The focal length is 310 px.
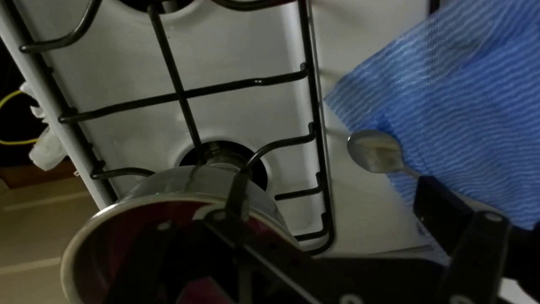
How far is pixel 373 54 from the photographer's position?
0.882ft

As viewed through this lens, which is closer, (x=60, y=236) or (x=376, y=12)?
(x=376, y=12)

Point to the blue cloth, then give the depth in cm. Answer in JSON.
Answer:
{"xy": [468, 101], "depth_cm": 26.0}

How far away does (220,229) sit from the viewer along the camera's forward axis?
0.11m

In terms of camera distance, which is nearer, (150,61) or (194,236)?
(194,236)

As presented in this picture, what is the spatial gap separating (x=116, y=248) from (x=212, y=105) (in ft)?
0.50

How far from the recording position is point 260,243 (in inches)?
3.63

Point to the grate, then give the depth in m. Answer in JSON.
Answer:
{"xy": [181, 95], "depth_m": 0.255}

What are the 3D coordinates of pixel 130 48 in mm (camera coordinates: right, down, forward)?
(-130, -96, 284)

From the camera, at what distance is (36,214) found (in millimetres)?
1234

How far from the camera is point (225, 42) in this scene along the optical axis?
0.940 feet

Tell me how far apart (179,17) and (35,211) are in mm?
1352

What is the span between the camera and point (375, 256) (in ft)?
1.27

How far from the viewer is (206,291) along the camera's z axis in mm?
247

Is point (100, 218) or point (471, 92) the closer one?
point (100, 218)

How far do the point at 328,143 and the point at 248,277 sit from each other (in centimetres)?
22.6

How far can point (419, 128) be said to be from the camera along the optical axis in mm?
285

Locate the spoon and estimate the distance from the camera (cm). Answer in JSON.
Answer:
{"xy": [375, 151], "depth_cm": 29.7}

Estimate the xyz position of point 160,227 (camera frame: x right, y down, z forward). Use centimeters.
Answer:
(-3.8, 2.5, 10.6)

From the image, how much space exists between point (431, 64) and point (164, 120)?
0.834 ft
